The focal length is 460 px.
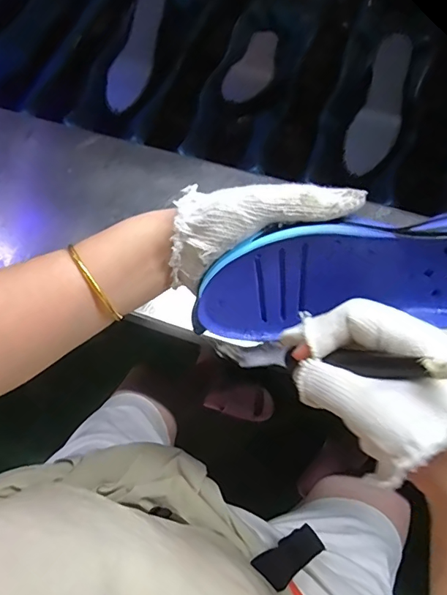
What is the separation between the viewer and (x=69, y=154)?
2.126ft

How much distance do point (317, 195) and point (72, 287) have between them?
16.9 cm

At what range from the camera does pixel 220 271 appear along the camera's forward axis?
312 millimetres

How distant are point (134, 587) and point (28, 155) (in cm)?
59.7

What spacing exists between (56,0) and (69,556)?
0.970 meters

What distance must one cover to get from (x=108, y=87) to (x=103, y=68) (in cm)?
4.3

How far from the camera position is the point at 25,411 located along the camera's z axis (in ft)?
3.683

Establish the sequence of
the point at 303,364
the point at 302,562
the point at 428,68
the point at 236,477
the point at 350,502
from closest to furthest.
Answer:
the point at 303,364 < the point at 302,562 < the point at 350,502 < the point at 428,68 < the point at 236,477

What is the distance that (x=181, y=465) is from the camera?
1.460 feet

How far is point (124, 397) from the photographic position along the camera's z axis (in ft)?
2.298

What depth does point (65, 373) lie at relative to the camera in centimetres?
114.8

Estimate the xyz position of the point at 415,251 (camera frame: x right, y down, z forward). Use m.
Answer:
(0.126, -0.030, 0.307)

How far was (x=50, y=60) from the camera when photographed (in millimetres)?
806

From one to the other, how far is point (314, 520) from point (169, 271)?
0.406 metres

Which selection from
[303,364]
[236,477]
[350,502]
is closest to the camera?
[303,364]

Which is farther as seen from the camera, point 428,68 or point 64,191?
point 428,68

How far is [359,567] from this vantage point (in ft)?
1.655

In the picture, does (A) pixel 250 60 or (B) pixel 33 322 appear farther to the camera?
(A) pixel 250 60

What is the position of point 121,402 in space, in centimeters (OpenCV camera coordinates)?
(-15.1, 15.7, 68.2)

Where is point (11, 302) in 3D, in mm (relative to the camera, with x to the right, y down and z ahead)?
(-134, 3, 288)

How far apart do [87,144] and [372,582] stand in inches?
25.68

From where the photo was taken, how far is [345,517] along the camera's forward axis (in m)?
0.571

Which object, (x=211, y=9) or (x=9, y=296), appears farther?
(x=211, y=9)
